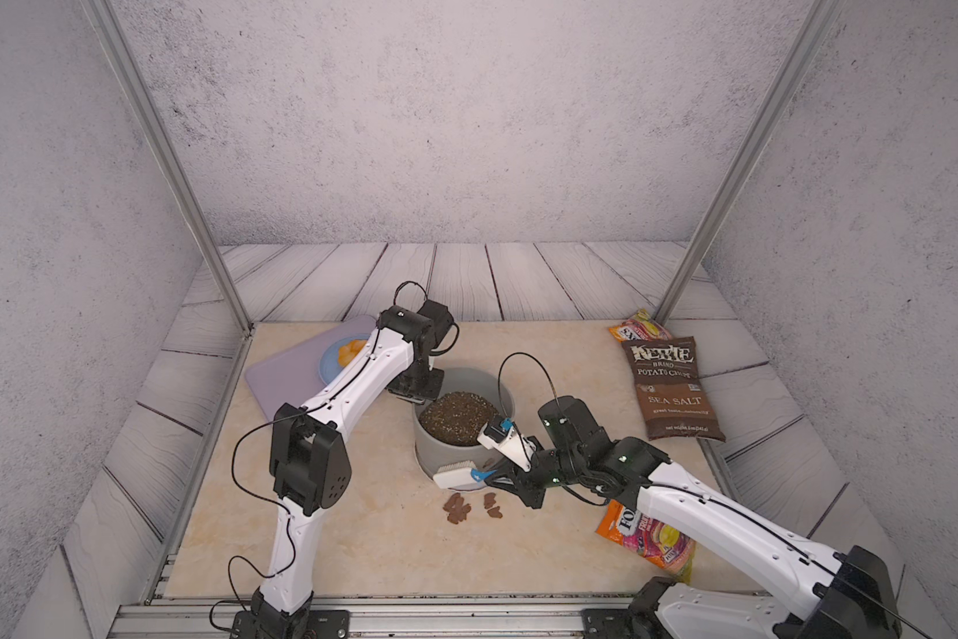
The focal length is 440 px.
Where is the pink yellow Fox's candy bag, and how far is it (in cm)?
(660, 545), 81.7 cm
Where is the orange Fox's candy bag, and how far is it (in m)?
(642, 328), 1.177 m
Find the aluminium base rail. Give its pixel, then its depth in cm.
(605, 631), 74.3 cm
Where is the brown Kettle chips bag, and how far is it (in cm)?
(672, 401), 103.4 cm
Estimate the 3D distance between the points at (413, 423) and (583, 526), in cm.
39.6
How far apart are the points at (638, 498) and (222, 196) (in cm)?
100.7
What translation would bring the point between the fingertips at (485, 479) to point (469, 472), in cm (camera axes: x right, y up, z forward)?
-2.6, 0.6, 2.0
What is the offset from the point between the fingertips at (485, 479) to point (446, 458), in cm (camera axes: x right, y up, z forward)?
-6.6, 2.4, 5.0
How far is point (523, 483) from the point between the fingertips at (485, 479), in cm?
10.8
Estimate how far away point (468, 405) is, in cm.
94.7
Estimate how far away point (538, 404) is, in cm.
106.6
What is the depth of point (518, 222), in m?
1.03
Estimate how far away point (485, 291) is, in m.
1.19
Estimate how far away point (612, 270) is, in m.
1.14
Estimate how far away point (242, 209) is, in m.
1.00
